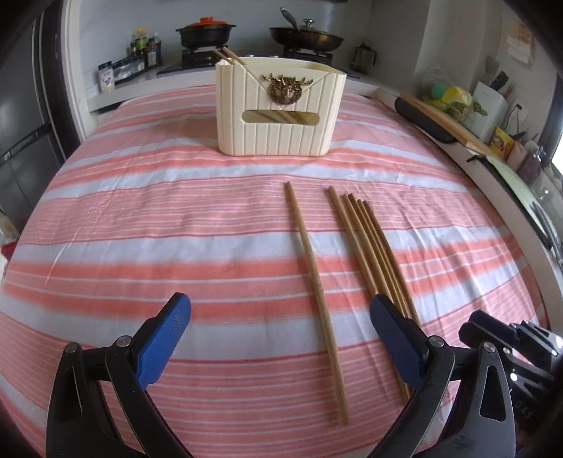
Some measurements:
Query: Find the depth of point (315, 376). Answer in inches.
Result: Maybe 4.8 in.
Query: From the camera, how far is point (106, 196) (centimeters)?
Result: I'd say 20.8 cm.
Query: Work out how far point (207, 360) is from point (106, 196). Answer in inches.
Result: It comes to 9.2 in.
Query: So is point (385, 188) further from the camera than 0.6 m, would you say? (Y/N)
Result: N
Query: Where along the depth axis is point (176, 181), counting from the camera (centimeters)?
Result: Looks like 23.3 cm.
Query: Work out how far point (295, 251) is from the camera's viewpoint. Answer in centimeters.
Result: Its depth is about 18.8 cm.
